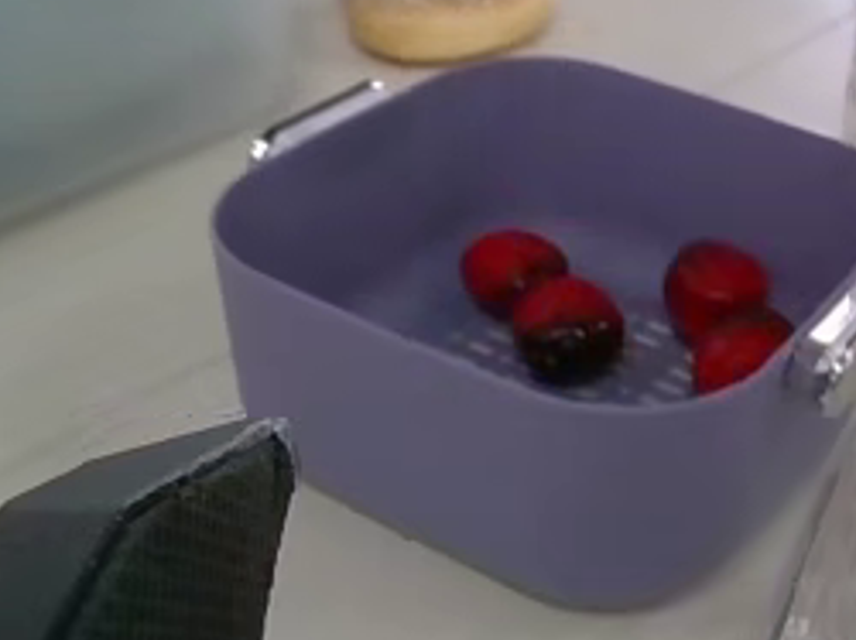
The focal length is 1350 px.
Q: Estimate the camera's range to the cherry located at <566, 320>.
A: 360 mm.
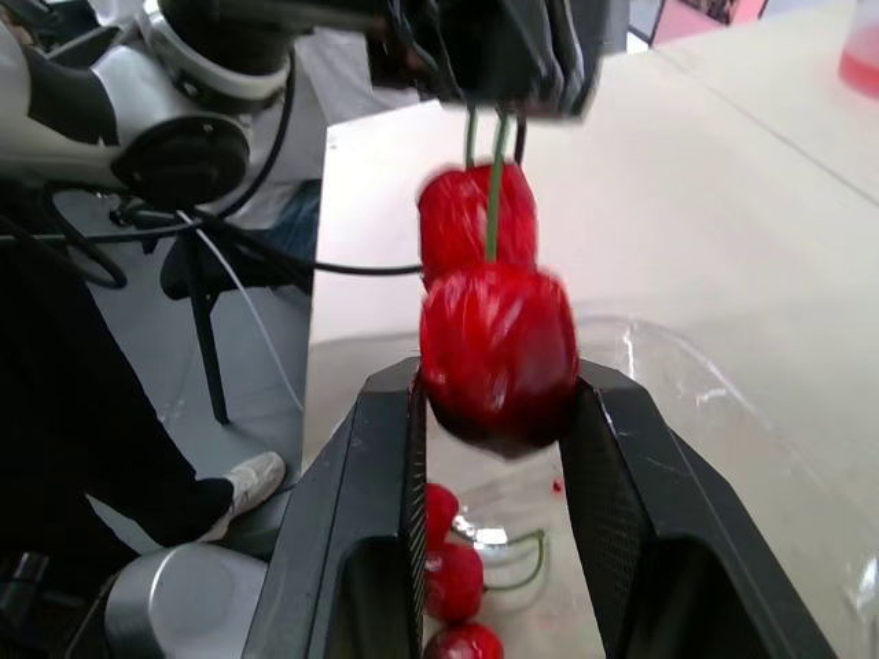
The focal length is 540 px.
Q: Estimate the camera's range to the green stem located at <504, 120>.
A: 90 mm.
